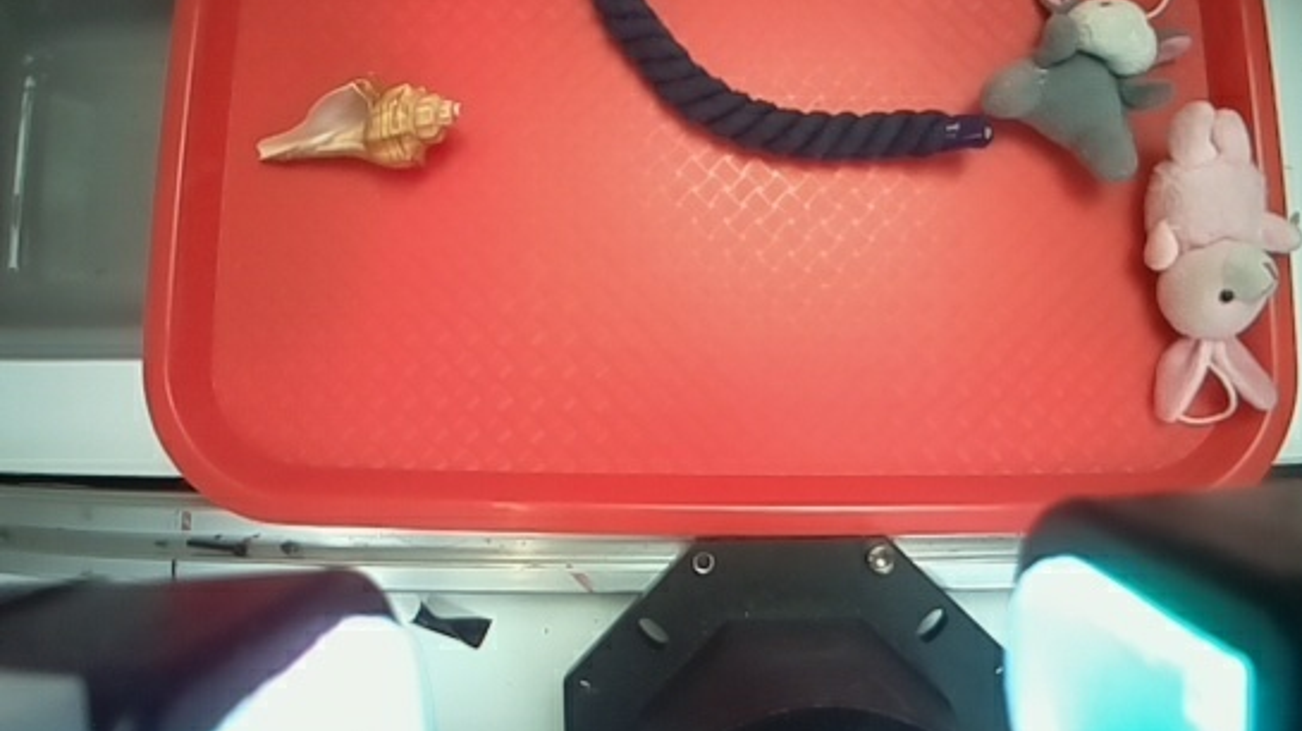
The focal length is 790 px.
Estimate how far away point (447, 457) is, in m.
0.287
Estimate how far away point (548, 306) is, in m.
0.291
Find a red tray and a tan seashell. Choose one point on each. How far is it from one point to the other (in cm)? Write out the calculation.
Red tray: at (242, 433), depth ≈ 28.6 cm
Tan seashell: at (366, 127), depth ≈ 28.2 cm
Gap in the image plane ≈ 12.3 cm
Depth gap = 28.6 − 28.2 = 0.4 cm
Total distance = √(gap in the image plane² + depth gap²) = √(12.3² + 0.4²) = 12.3 cm
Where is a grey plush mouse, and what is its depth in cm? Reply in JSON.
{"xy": [1076, 82], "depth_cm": 27.3}
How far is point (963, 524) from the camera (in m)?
0.279
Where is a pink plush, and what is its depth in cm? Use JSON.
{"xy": [1207, 275], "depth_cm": 27.3}
